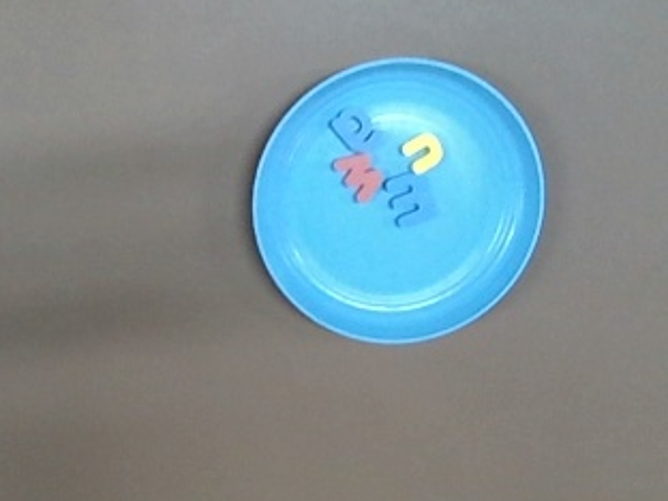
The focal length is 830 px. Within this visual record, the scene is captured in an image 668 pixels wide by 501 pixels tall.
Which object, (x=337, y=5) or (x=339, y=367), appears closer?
(x=337, y=5)

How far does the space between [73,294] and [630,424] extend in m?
0.431

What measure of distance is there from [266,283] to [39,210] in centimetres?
17.0

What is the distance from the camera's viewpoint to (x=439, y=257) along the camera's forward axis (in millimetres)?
595

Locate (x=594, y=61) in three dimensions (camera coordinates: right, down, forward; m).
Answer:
(0.174, -0.128, 0.576)

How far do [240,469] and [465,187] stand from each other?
27.3 centimetres

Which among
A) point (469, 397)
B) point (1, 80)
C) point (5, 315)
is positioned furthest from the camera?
point (469, 397)

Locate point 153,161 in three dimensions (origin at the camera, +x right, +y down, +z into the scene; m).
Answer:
(-0.126, -0.062, 0.569)

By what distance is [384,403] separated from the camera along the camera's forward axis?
0.631m

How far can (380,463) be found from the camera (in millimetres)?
644

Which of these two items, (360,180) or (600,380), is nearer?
(360,180)

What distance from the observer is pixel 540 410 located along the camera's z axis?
64.2 cm

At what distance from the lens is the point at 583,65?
57.6 cm

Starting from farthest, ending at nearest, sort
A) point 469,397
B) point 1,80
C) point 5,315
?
point 469,397, point 5,315, point 1,80

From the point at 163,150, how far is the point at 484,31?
0.232 metres

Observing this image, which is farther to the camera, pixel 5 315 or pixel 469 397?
pixel 469 397

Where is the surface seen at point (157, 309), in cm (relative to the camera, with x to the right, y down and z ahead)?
(-12.9, 4.3, 59.7)

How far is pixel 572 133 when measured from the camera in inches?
23.15

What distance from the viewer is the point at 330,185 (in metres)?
0.577

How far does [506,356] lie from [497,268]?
7.7cm

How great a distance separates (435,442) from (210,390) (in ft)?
0.579

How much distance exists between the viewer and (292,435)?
63.2 cm

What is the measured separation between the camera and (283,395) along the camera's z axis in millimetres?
622
